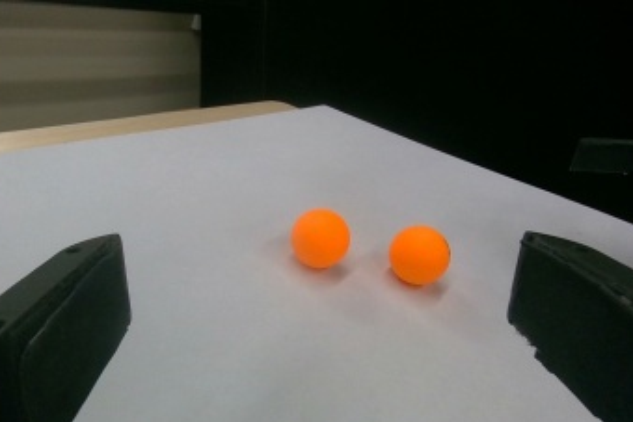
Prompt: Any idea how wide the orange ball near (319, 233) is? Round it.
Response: 4 cm

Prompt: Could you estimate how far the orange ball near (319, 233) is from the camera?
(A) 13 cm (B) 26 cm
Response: B

